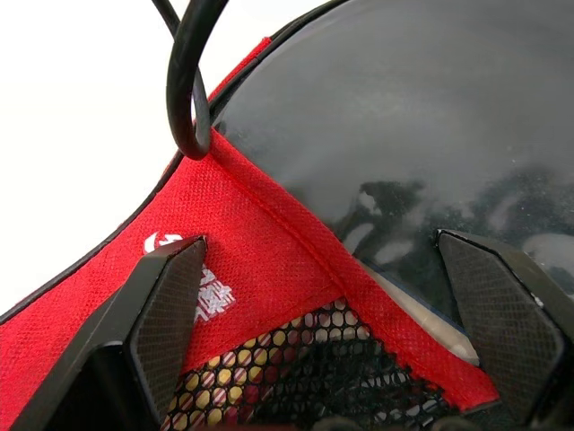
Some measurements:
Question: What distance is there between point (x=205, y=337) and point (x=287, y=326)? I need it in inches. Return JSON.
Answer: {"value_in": 0.9}

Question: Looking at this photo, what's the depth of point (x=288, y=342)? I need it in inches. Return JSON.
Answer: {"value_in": 3.8}

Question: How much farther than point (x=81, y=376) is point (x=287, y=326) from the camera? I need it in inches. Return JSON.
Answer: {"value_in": 1.7}

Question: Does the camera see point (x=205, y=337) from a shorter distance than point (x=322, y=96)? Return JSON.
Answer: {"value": true}

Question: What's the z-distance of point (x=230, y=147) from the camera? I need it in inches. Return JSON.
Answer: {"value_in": 4.5}

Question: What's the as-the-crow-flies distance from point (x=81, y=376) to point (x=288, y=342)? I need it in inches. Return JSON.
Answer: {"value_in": 2.2}

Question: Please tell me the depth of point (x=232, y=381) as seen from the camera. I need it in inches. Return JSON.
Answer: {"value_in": 3.7}

